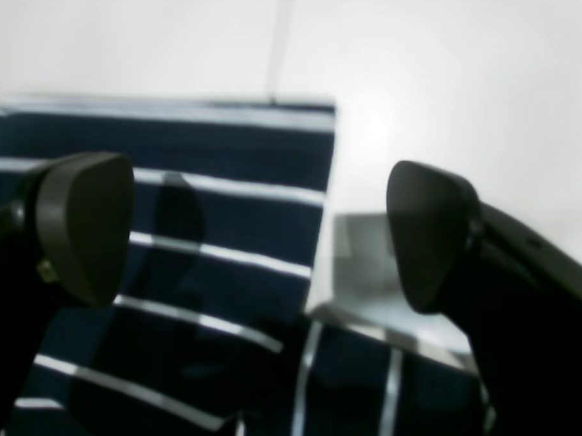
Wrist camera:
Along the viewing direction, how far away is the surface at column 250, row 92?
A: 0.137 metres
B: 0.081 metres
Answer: A
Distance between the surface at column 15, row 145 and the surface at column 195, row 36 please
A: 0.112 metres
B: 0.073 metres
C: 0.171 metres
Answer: A
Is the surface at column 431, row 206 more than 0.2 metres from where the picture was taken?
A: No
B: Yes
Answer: A
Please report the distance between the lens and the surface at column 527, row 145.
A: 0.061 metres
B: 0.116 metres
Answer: B
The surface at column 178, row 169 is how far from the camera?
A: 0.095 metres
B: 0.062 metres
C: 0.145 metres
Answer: C
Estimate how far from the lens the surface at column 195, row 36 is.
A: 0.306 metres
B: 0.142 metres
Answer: B
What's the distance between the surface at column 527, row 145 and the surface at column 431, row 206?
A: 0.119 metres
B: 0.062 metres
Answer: B
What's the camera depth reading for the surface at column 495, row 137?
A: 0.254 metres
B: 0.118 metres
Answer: B
